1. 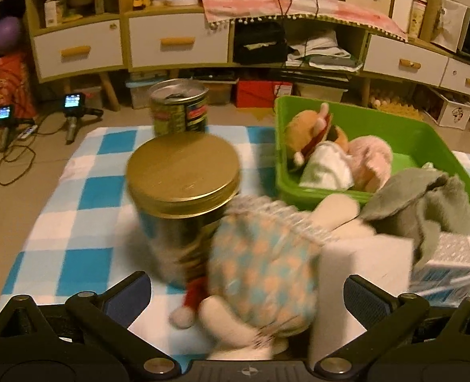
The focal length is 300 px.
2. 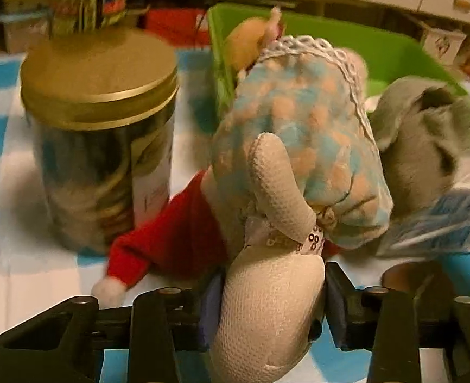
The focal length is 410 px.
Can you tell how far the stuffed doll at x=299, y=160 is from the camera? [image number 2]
~127mm
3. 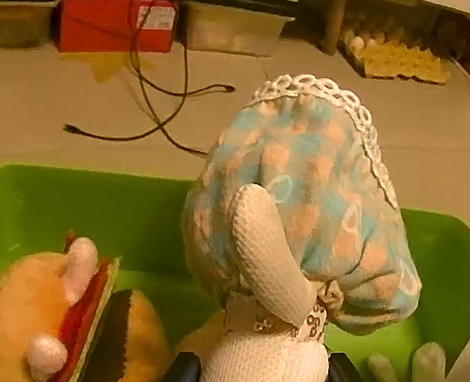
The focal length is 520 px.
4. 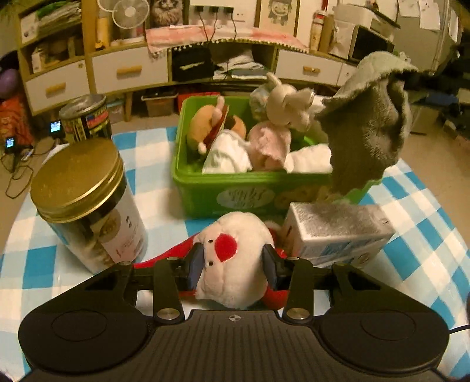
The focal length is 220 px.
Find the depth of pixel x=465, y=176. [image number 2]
~230mm
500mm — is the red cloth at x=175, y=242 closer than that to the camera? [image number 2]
yep
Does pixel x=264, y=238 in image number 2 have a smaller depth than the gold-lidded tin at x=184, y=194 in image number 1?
yep
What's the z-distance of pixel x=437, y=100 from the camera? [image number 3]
~1167mm
